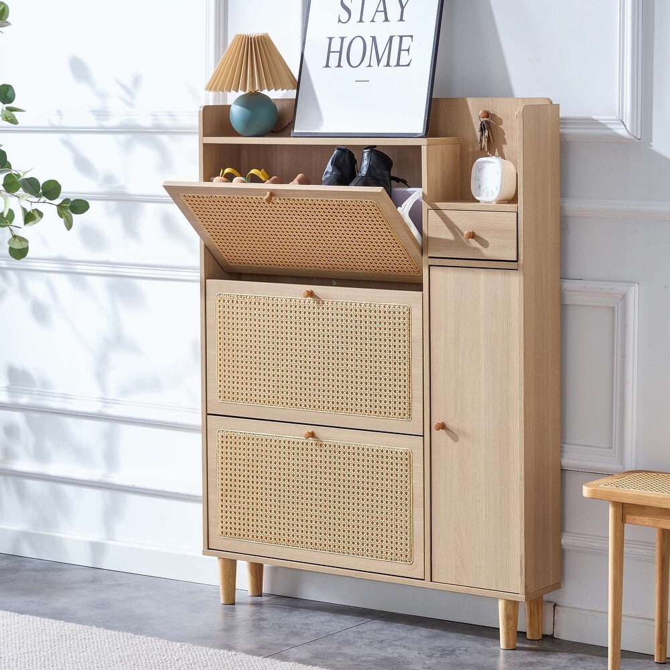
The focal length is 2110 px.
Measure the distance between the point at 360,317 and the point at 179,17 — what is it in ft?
4.53

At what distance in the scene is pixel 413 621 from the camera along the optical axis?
6006 mm

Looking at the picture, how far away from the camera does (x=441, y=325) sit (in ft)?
17.8

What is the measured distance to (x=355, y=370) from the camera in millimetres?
5654

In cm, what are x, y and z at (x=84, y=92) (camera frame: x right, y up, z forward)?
(-81, 78, 680)

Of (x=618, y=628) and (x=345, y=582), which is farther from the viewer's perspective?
(x=345, y=582)

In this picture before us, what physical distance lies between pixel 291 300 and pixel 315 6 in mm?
820

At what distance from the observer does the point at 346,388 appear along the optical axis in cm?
569

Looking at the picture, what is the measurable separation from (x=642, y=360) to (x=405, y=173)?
868 millimetres

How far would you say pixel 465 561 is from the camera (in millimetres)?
5488

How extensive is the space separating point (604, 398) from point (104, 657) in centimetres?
146

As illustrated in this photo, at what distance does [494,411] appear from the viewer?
5.35m

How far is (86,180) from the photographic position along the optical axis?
6.84m

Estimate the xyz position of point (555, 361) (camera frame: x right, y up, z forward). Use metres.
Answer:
(0.58, -0.07, 5.52)

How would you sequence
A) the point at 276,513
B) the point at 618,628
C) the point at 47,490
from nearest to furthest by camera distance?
the point at 618,628 → the point at 276,513 → the point at 47,490

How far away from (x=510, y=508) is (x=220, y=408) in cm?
108

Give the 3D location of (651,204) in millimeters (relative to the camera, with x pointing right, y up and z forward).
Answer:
(803, 332, 5340)

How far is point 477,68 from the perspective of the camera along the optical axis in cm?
568

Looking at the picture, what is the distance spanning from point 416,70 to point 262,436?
45.1 inches

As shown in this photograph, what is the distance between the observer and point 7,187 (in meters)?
6.37

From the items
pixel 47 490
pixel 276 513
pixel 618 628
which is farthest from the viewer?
pixel 47 490
